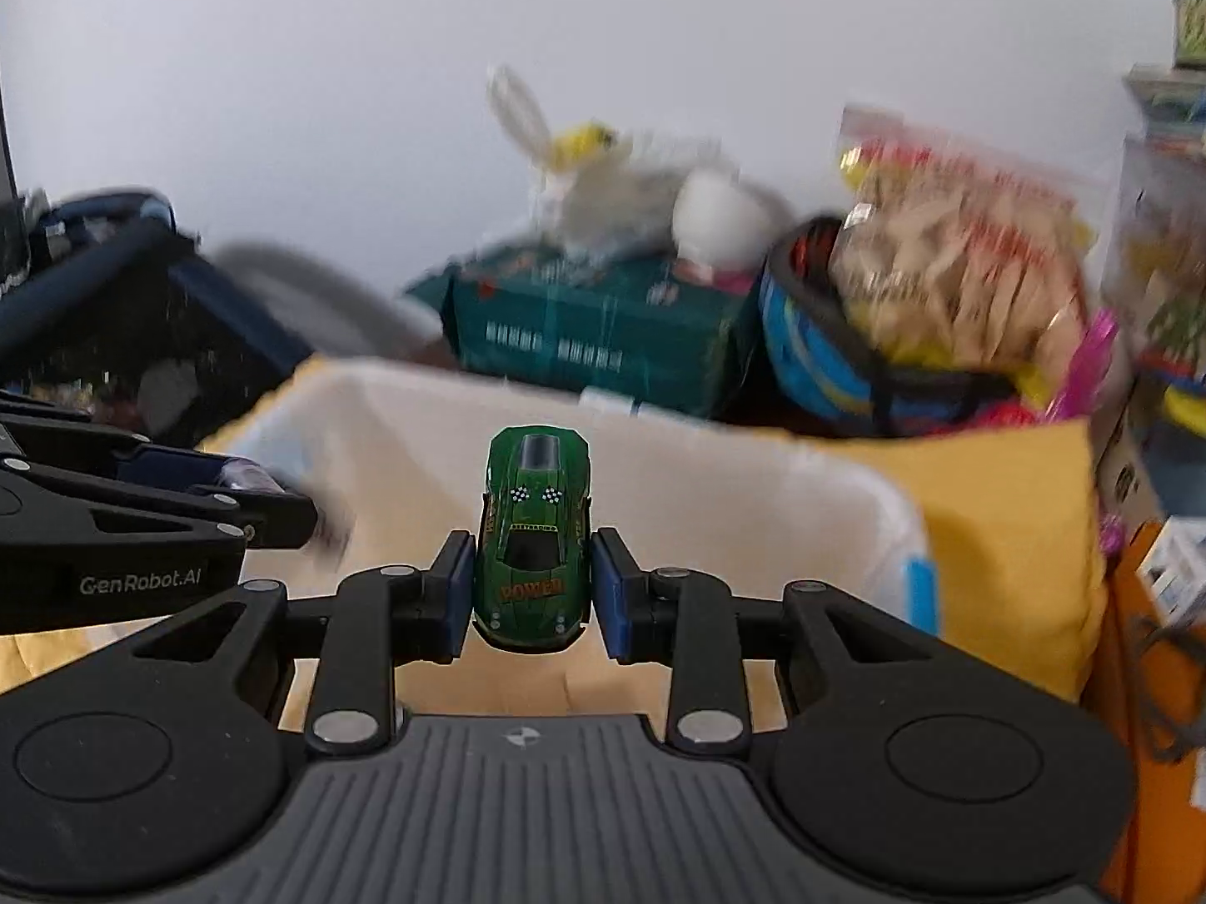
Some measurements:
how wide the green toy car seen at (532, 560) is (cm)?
2.3 cm
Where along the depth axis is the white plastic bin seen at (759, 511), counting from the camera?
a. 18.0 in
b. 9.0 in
b
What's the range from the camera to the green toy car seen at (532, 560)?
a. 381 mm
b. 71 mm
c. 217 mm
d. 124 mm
d
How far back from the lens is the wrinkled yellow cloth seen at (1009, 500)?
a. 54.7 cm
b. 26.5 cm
b
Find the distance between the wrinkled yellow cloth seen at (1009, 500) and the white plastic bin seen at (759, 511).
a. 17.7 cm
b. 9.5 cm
a
